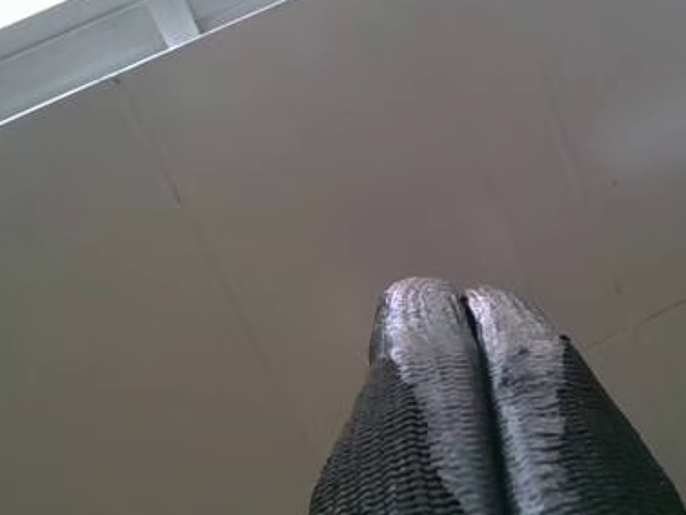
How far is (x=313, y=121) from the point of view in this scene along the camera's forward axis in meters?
0.357

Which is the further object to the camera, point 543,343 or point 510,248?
point 510,248

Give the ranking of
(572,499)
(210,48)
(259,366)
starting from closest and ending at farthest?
1. (572,499)
2. (210,48)
3. (259,366)

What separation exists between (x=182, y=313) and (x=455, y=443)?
328 millimetres

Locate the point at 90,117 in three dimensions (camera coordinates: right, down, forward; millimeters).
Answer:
(-116, -65, 352)

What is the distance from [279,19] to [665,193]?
8.59 inches

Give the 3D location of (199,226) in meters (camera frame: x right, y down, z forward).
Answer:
(-0.069, -0.015, 0.368)

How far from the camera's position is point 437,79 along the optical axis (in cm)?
35.5

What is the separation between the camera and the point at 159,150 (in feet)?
1.172

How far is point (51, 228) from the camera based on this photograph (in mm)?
365

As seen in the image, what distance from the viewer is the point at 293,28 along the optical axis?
1.134 feet

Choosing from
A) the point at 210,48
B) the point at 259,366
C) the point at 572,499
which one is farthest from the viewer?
the point at 259,366

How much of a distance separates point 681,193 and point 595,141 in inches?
2.32

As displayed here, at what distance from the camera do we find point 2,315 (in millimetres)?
375

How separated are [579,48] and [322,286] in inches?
6.93

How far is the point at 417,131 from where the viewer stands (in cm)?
36.1

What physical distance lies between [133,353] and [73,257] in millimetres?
56

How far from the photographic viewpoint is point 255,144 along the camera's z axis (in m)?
0.359

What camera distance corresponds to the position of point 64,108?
35.0cm

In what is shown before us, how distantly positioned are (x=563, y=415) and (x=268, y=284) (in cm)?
31.7

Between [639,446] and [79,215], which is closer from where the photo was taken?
[639,446]

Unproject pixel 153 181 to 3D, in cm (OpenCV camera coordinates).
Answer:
(-8.9, -3.7, 36.1)

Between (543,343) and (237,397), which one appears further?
(237,397)
